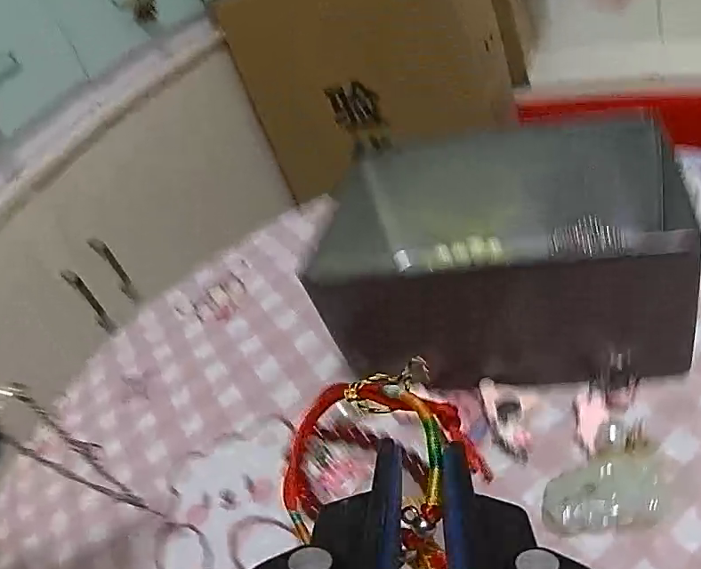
Relative to the camera, the point at (447, 191) is deeper than the point at (310, 462) by 4.6 cm.
The camera's distance to the point at (548, 385) comes out to 20.5 cm.
The depth of the point at (433, 266) is 18.2 cm.
The distance of the point at (548, 385) from the point at (201, 479) is about 15.9 cm.
The range from the camera to the point at (201, 479) is 23.6 cm.
The actual distance between the point at (693, 131) and the point at (433, 266) is close to 120.8 cm.
